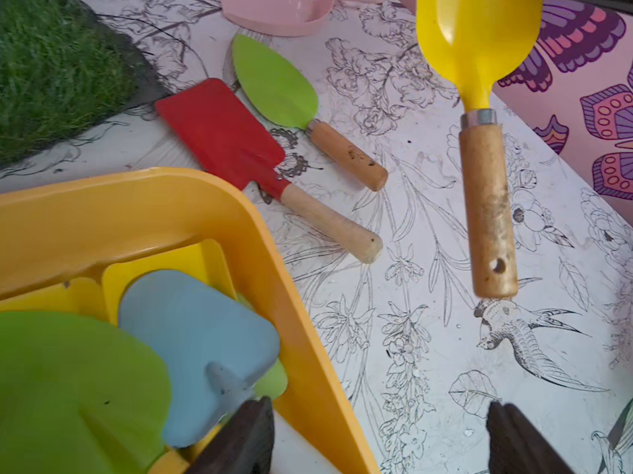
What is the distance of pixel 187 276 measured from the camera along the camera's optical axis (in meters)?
0.244

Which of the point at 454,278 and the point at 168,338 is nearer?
the point at 168,338

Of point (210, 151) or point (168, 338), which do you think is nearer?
point (168, 338)

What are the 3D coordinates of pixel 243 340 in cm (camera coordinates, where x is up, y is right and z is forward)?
(-5.5, -4.0, 23.3)

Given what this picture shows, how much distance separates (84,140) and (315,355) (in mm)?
220

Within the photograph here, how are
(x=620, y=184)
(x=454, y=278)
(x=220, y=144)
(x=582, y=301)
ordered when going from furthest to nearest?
(x=620, y=184)
(x=582, y=301)
(x=454, y=278)
(x=220, y=144)

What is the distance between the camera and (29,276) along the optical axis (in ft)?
0.764

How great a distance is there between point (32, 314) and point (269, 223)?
142mm

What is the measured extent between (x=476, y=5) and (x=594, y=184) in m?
0.495

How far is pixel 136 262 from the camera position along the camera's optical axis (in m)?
0.243

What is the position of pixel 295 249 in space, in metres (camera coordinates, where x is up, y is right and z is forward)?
(-0.008, -0.014, 0.301)

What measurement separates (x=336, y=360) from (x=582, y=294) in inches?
11.40

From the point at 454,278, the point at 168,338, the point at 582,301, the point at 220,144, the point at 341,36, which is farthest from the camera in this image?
the point at 341,36

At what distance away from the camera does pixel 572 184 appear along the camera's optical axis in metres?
0.455

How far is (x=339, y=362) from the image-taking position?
10.67 inches

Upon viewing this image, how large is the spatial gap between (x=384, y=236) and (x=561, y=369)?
20.0 centimetres

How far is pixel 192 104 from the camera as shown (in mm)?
314

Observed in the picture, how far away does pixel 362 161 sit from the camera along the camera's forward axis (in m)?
0.317

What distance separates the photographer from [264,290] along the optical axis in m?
0.236

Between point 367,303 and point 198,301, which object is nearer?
point 198,301

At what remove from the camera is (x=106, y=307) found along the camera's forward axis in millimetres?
228

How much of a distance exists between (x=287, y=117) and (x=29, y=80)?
175mm

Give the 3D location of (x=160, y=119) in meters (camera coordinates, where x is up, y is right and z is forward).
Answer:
(0.088, -0.119, 0.320)
